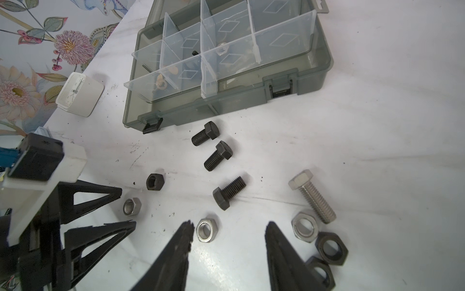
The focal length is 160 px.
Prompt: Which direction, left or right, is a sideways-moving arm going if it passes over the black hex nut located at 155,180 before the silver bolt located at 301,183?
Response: right

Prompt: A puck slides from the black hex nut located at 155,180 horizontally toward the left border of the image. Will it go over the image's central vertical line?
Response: no

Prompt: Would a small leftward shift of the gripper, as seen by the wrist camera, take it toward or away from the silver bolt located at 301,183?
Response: away from

